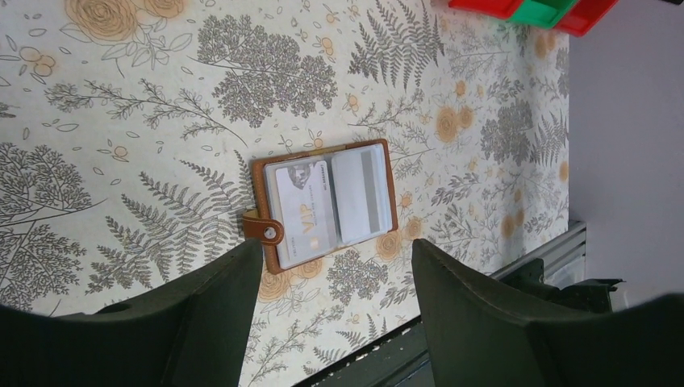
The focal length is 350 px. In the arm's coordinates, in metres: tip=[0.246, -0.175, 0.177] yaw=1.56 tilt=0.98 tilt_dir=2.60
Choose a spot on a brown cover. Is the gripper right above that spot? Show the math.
Brown cover: pixel (257, 221)
Where the gripper would land: (218, 208)
Gap right in the picture ≈ 0.023 m
Gap up in the picture ≈ -0.010 m
Picture right, in the arm's axes = (cos(yaw), sin(yaw)) = (cos(1.56), sin(1.56)) = (0.011, 1.000)
Picture up, in the arm's axes = (-sin(yaw), cos(yaw)) = (-1.000, 0.011)
Move = gap right · picture right + gap up · picture up = 0.023 · (0.011, 1.000) + (-0.010) · (-1.000, 0.011) = (0.010, 0.023) m
New position = tip + move = (0.246, -0.175) + (0.010, 0.023) = (0.256, -0.152) m
Distance to move = √(0.010² + 0.023²) = 0.025 m
Lined up (within 0.02 m)? 0.025 ≥ 0.02, so no
